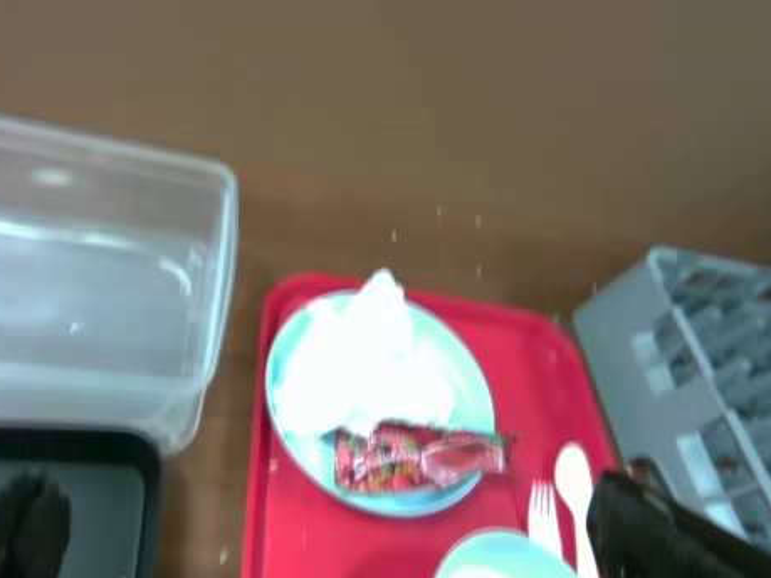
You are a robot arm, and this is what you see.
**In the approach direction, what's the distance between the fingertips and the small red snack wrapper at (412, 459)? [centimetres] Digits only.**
23.2

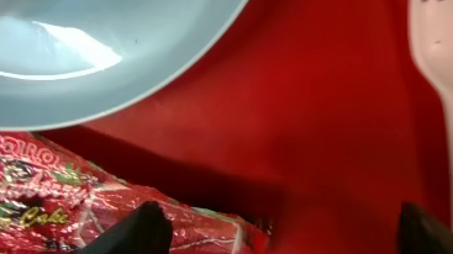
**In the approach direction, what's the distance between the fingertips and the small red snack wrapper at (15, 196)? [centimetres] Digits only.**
3.7

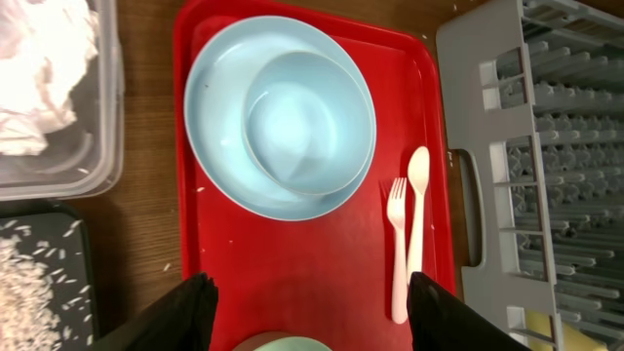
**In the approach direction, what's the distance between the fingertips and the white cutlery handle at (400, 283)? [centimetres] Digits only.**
18.6

